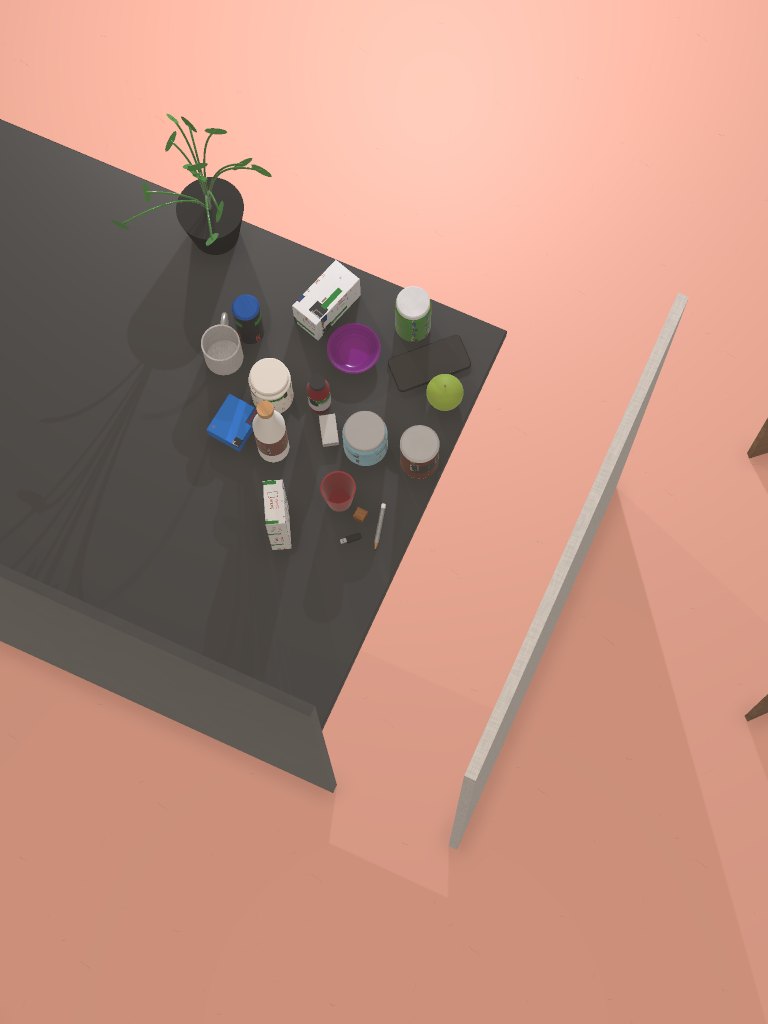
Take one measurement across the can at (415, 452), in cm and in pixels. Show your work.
True size ≈ 7.0 cm
Endpoints: (400, 452), (438, 452)
Size in the image = 438 - 400 = 38 px
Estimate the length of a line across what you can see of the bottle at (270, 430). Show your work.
True size ≈ 5.7 cm
Endpoints: (255, 434), (285, 427)
Size in the image = √((285 - 255)² + (434 - 427)²) = 31 px
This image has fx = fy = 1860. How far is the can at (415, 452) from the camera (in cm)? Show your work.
Depth = focal length · true size / size in the image = 1860 · 7.0 / 38 = 342.6 cm
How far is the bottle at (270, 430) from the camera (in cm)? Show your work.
Depth = focal length · true size / size in the image = 1860 · 5.7 / 31 = 342.0 cm
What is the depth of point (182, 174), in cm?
447.2
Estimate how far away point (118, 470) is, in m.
3.560
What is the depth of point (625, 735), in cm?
409.3
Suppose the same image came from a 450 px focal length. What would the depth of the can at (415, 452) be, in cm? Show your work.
Depth = focal length · true size / size in the image = 450 · 7.0 / 38 = 82.9 cm
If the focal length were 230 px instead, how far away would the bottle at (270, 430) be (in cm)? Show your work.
Depth = focal length · true size / size in the image = 230 · 5.7 / 31 = 42.3 cm
